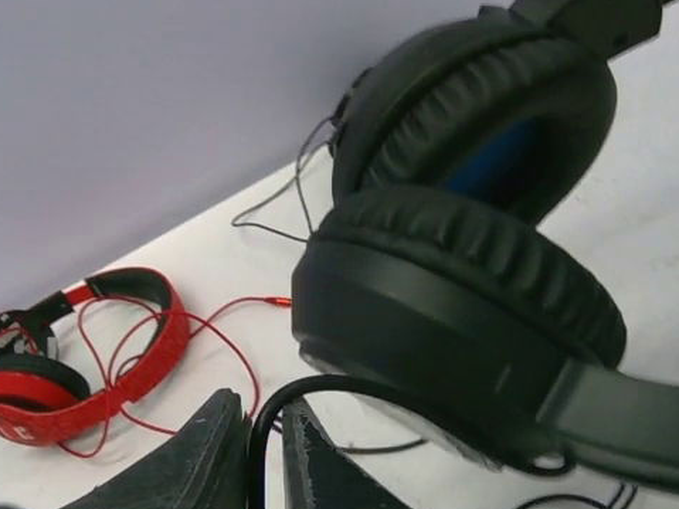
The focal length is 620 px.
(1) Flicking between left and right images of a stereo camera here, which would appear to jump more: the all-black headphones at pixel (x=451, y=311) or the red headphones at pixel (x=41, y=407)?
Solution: the all-black headphones
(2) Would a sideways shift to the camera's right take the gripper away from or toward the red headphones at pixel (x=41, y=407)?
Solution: away from
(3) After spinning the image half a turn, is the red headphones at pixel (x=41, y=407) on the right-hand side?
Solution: yes
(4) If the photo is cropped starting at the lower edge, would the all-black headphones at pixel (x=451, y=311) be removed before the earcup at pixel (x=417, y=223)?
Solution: yes
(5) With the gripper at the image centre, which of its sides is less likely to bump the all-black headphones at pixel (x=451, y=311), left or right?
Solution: left
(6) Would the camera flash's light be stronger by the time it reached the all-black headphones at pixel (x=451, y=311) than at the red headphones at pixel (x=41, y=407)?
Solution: yes
